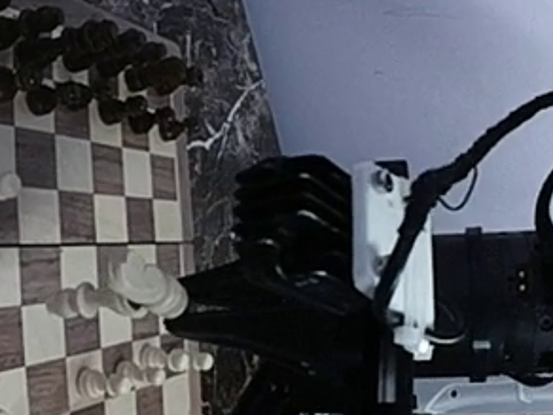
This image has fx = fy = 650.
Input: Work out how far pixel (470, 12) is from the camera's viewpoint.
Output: Its depth is about 65.5 centimeters.
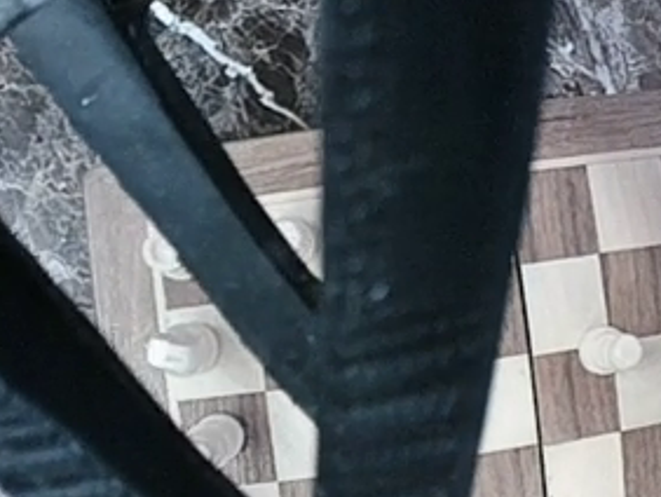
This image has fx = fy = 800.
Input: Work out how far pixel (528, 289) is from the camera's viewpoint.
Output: Its depth is about 26.3 centimeters.
